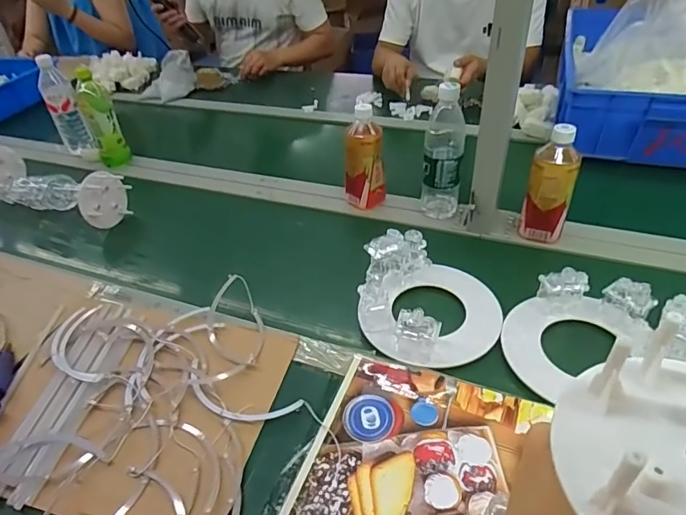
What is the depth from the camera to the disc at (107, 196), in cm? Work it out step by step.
Edges: (103, 171), (103, 229)
Real size across the view: about 11.1 cm
Size in the image = 229 - 171 = 58 px
Focal length: about 470 px
Distance = focal length * real size / size in the image = 470 * 11.1 / 58 = 89.9 cm
